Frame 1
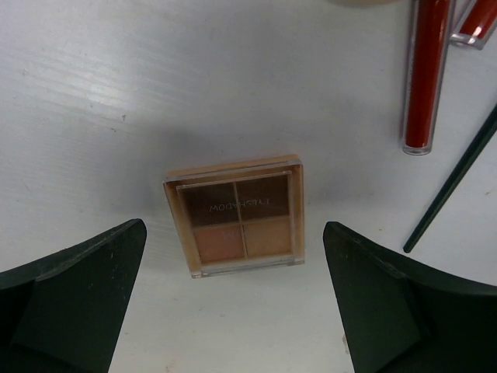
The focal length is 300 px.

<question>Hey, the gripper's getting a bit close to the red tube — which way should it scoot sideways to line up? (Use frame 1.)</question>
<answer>right</answer>
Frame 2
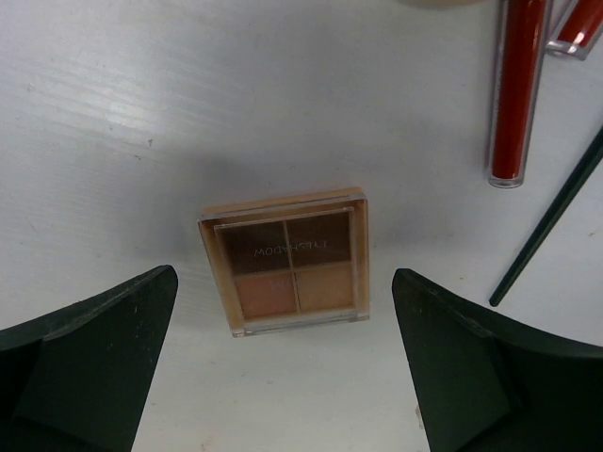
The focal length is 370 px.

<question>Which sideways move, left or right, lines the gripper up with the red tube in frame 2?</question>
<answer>right</answer>
